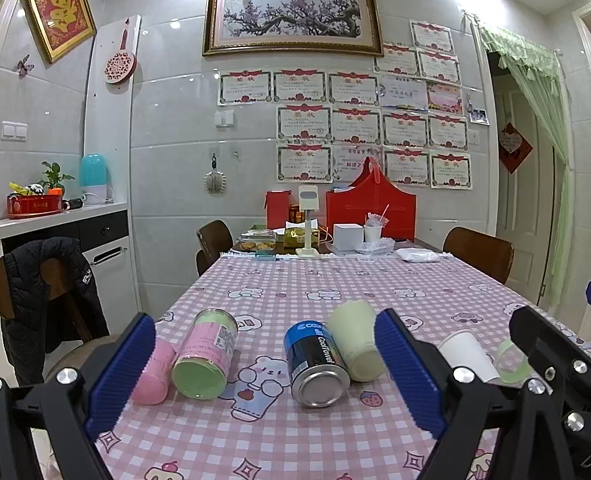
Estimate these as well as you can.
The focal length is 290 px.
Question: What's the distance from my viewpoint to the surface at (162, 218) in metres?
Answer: Approximately 1.49 meters

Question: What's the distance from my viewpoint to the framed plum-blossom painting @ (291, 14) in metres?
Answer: Approximately 1.25 meters

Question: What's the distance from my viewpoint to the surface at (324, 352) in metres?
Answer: Approximately 0.31 meters

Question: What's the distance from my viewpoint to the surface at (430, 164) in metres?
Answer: Approximately 1.43 meters

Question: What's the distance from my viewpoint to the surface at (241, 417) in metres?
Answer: Approximately 0.28 meters

